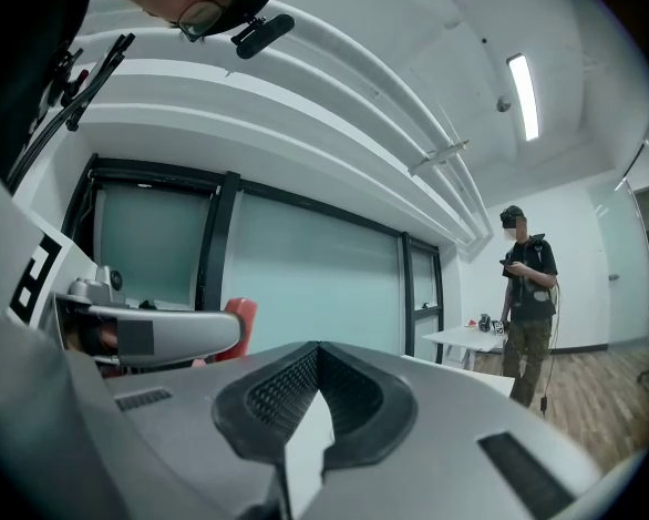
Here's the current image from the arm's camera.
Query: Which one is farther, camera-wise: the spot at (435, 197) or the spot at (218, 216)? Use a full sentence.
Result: Between the spot at (435, 197) and the spot at (218, 216), the greater distance from the camera belongs to the spot at (435, 197).
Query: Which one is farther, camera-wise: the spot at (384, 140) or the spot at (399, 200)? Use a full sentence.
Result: Between the spot at (384, 140) and the spot at (399, 200), the greater distance from the camera belongs to the spot at (399, 200).
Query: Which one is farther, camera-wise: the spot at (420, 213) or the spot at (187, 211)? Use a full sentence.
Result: Between the spot at (420, 213) and the spot at (187, 211), the greater distance from the camera belongs to the spot at (420, 213).
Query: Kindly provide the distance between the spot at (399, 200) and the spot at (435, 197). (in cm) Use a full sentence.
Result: The distance of the spot at (399, 200) from the spot at (435, 197) is about 58cm.
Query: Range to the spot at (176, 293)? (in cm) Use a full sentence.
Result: In this image, the depth of the spot at (176, 293) is roughly 67cm.
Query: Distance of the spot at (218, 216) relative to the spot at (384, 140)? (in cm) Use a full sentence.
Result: The straight-line distance between the spot at (384, 140) and the spot at (218, 216) is 100cm.
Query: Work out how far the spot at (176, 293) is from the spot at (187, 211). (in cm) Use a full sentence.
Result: As the crow flies, the spot at (176, 293) to the spot at (187, 211) is 44cm.
